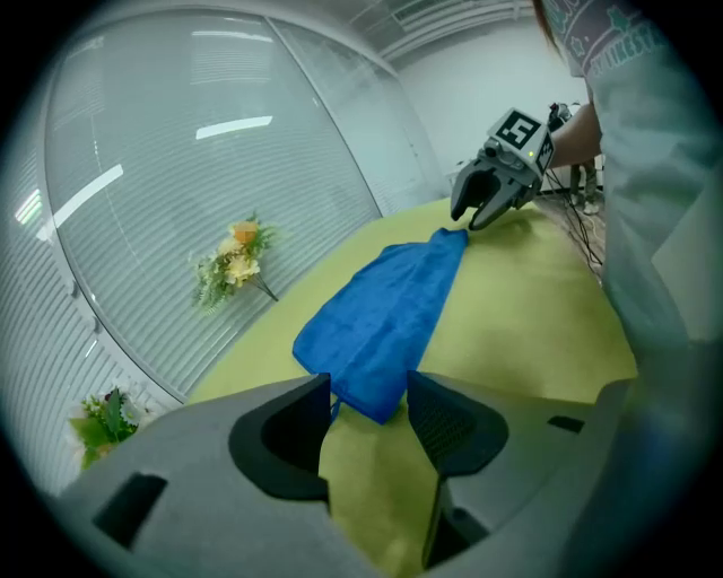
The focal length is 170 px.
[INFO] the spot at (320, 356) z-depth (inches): 7
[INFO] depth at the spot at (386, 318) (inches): 7
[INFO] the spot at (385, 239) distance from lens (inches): 18
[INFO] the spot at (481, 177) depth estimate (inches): 9
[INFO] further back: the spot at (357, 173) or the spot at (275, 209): spot at (357, 173)
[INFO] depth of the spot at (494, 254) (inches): 8
